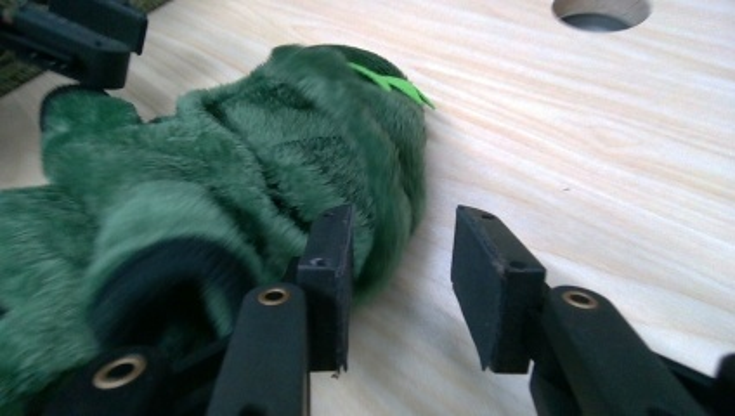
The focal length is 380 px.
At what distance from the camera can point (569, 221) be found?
14.4 centimetres

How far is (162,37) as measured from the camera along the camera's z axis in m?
0.275

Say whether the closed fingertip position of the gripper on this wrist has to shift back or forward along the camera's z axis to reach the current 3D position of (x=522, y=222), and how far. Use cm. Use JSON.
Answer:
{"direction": "forward", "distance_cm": 3.4}

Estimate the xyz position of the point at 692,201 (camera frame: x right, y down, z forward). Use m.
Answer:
(0.122, -0.002, 0.140)

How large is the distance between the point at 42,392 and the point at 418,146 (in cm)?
13.7

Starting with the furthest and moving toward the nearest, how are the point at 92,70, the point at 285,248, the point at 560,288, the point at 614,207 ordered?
1. the point at 92,70
2. the point at 614,207
3. the point at 285,248
4. the point at 560,288

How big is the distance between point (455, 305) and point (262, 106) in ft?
0.358

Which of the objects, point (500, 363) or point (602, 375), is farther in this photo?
point (500, 363)

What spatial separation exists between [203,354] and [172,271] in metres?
0.027

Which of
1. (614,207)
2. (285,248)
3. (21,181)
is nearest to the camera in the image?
(285,248)

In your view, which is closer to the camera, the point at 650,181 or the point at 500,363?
the point at 500,363

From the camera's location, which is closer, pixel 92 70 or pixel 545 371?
pixel 545 371

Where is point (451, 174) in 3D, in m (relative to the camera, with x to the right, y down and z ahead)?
(0.037, -0.015, 0.165)

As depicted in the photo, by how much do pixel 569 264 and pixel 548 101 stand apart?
85mm

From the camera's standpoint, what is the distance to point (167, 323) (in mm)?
82

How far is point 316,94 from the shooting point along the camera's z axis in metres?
0.107

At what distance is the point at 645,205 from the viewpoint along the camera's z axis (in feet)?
0.465

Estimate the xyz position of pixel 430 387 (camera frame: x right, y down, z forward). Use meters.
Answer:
(0.020, 0.058, 0.121)

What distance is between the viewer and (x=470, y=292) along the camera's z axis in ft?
0.293

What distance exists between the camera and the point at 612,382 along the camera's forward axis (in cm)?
4.9

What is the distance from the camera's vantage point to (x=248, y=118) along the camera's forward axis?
15.5 cm

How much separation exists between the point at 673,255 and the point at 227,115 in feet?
0.580

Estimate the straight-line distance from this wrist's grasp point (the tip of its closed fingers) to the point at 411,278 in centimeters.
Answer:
3.6

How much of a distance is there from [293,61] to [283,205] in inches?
1.90

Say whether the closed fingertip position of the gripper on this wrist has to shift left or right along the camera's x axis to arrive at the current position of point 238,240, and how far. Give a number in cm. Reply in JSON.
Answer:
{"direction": "left", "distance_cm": 3.8}

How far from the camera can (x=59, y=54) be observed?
0.163 metres

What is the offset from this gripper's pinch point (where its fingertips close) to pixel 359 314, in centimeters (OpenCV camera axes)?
(-1.1, 3.2, 2.5)
